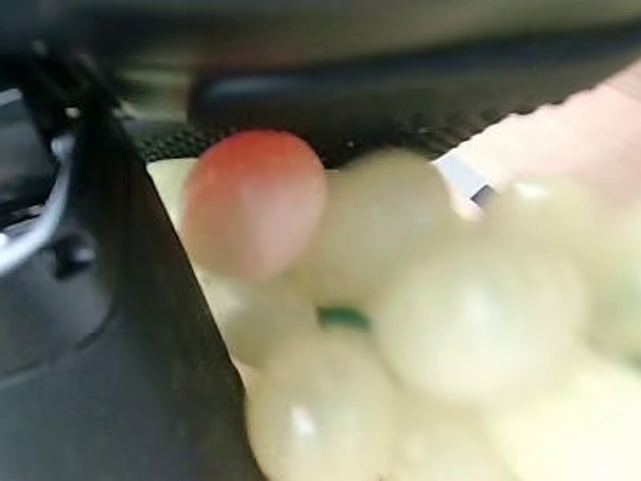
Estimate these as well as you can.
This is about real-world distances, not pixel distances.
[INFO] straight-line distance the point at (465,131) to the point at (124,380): 56 millimeters.
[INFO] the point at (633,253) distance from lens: 94 millimeters.
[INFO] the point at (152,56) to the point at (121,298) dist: 26 millimeters.
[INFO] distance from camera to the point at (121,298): 55 millimeters.
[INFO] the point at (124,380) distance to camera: 58 millimeters.
